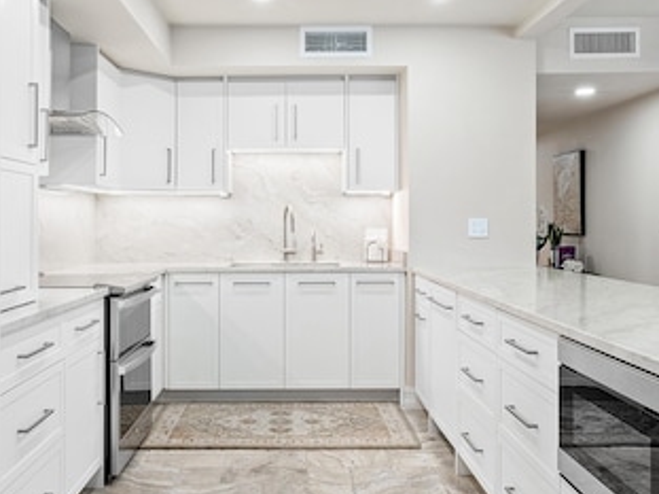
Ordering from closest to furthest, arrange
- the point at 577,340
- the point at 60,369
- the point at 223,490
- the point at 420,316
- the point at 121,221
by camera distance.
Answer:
1. the point at 577,340
2. the point at 60,369
3. the point at 223,490
4. the point at 420,316
5. the point at 121,221

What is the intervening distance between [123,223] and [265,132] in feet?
4.17

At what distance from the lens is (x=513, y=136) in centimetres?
498

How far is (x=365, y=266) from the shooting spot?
5012 millimetres

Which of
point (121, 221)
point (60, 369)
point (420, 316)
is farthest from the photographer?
point (121, 221)

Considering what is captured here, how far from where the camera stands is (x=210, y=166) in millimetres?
5107

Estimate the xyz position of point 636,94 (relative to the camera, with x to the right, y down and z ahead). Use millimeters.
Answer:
(2396, -1197, 5898)

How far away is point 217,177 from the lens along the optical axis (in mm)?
5086

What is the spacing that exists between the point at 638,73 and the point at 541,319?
3488 mm

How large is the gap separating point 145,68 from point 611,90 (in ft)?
11.3

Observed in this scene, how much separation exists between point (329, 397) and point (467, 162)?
5.99 ft

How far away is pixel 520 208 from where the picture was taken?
5.02 metres

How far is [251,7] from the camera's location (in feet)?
14.6

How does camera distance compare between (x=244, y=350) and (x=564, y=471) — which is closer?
(x=564, y=471)

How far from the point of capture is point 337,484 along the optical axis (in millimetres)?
3333

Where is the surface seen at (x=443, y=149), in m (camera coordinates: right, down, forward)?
(0.75, -0.65, 4.93)

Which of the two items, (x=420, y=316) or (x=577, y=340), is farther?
(x=420, y=316)

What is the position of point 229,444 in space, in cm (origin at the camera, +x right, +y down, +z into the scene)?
(-54, 106, 392)

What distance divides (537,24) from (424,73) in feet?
2.45

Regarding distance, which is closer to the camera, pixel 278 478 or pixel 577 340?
pixel 577 340

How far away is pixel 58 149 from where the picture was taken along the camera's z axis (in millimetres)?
4005

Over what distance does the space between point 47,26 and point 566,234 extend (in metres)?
5.67

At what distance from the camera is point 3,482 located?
6.79ft
